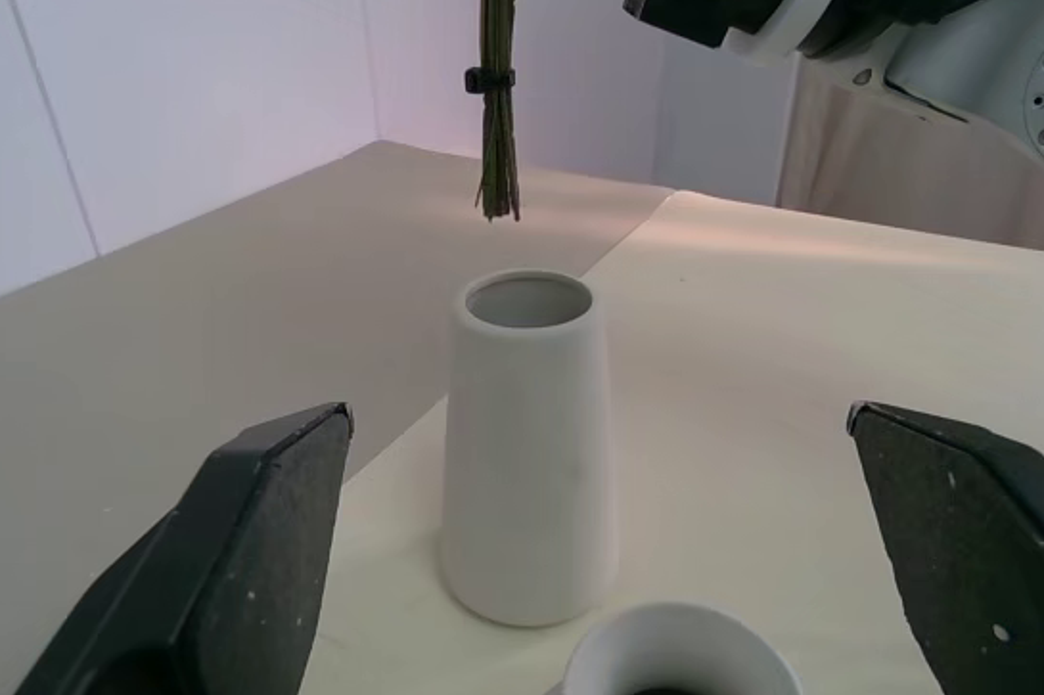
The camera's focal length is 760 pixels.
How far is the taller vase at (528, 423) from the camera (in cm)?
30.2
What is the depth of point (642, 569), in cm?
33.5
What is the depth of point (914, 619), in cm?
8.9
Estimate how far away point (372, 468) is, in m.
0.391
